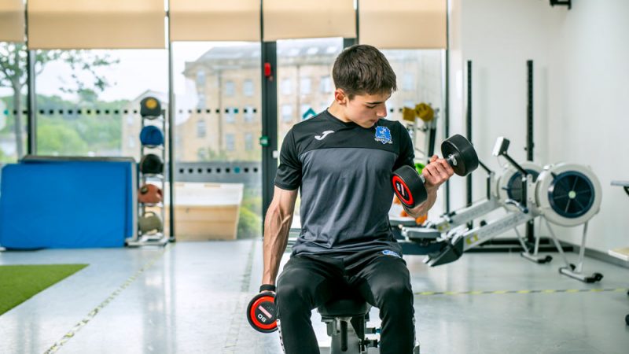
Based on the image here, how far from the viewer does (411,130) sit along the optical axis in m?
6.74

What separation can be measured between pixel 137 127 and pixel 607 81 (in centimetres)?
492

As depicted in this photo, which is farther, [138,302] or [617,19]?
[617,19]

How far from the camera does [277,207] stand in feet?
7.29

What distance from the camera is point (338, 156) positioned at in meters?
2.14

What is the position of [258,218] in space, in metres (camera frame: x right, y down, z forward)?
(-0.64, 0.47, 7.58)

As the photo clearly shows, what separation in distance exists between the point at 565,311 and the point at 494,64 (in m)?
3.29

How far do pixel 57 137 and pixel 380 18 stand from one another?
12.6 feet

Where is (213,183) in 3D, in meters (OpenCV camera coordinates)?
(-1.16, 0.08, 7.59)

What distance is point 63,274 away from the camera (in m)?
5.31

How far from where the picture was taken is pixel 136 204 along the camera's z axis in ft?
23.0

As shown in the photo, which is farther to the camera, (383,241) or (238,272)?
(238,272)

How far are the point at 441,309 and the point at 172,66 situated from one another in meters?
4.68

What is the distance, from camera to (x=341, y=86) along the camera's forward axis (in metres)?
2.10

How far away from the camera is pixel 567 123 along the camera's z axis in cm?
628

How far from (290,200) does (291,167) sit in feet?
0.38

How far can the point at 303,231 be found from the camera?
2184mm

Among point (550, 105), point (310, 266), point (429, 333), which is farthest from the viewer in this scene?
point (550, 105)

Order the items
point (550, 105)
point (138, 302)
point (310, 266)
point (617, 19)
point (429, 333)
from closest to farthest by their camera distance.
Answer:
point (310, 266)
point (429, 333)
point (138, 302)
point (617, 19)
point (550, 105)

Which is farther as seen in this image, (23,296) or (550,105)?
(550,105)

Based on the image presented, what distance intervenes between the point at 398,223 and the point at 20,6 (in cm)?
489

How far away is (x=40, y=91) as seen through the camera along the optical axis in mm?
7461

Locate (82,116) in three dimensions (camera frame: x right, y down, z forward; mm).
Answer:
(-2632, -684, 7539)
